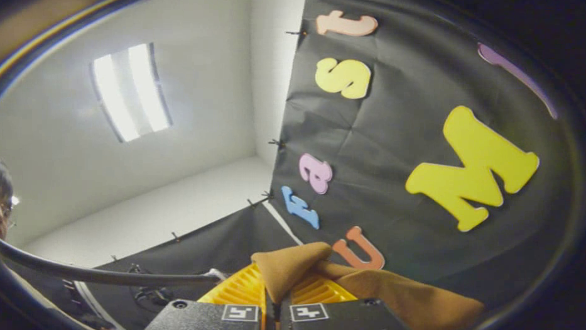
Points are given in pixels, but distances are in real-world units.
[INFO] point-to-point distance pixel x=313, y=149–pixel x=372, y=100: 0.38 meters
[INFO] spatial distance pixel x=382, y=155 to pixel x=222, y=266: 1.36 meters
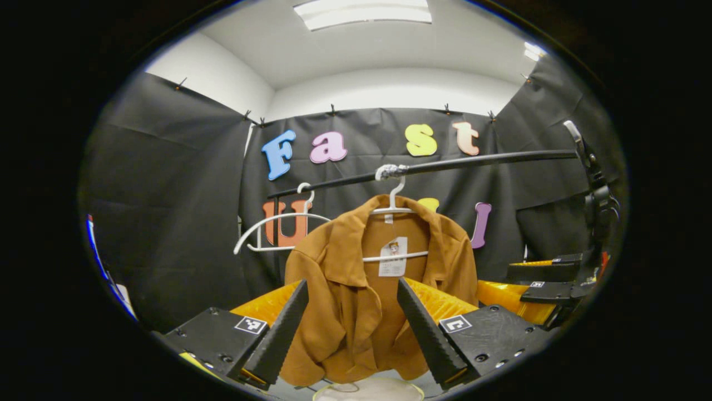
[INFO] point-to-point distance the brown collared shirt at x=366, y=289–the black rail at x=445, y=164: 0.25 meters
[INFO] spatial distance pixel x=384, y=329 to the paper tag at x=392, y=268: 0.14 meters
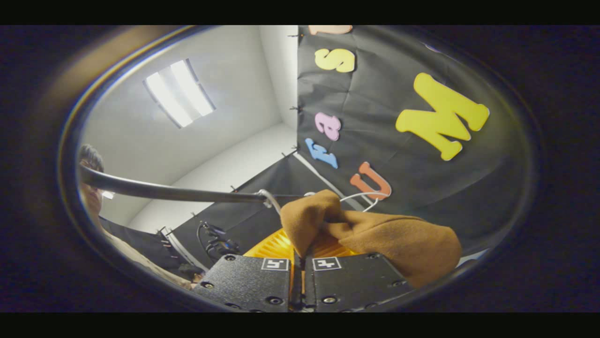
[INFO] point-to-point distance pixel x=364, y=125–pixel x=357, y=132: 0.06 meters
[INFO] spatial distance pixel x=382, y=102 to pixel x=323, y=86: 0.34 meters
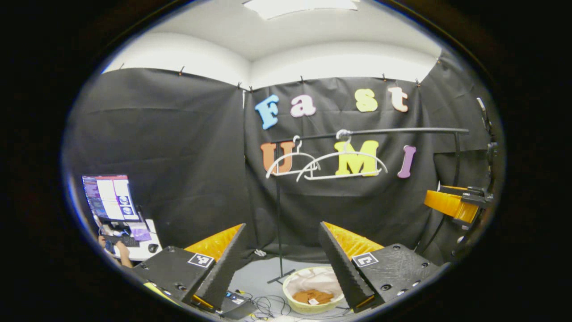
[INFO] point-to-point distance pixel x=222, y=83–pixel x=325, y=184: 1.25 meters
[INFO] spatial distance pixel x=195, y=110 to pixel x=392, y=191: 1.53 meters
